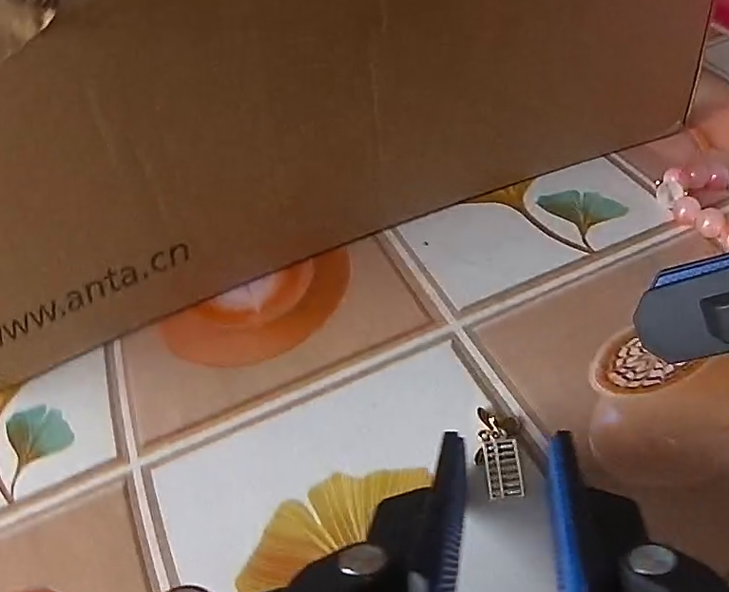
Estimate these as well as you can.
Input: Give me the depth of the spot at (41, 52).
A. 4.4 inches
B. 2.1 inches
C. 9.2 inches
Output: A
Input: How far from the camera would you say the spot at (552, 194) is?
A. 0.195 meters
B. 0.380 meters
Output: A
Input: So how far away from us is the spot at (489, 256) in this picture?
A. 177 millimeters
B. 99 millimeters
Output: A
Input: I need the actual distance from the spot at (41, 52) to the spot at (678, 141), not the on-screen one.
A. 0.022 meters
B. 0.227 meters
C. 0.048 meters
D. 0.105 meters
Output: B
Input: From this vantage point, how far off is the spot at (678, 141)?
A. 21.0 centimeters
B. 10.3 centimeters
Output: A
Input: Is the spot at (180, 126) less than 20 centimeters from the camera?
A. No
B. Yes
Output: B
